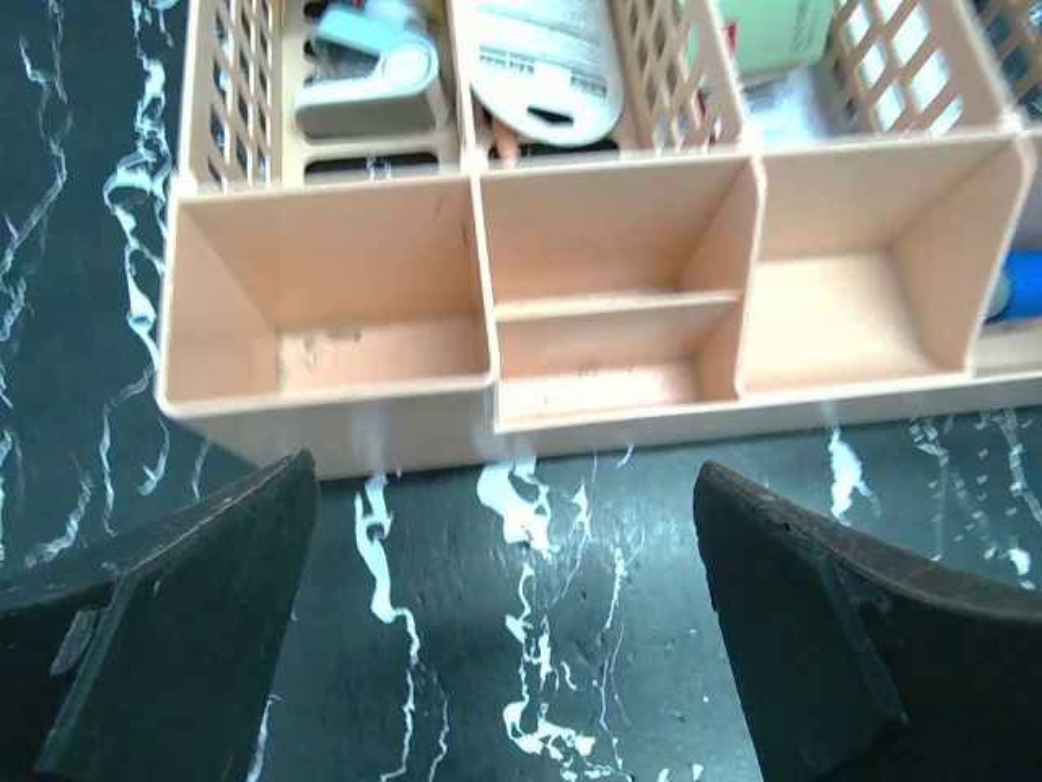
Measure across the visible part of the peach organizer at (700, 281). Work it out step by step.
Physical span: about 24.4 cm
Edges: (168, 238), (1011, 238)
Span in pixels = 1011 - 168 = 843 px
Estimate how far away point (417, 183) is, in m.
0.176
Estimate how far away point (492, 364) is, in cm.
15.9
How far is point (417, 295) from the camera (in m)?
0.236
